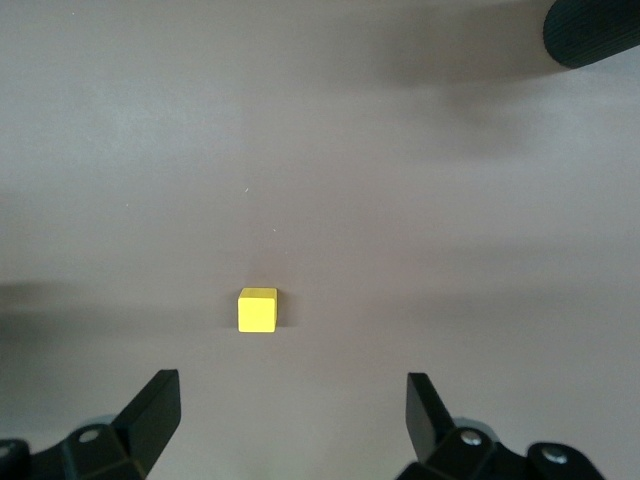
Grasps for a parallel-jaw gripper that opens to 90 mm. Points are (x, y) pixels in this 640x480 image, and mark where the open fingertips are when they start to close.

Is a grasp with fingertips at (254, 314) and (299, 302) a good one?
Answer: No

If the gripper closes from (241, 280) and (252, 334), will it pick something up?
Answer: Yes

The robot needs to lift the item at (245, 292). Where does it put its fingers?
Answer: [[236, 307], [284, 307]]

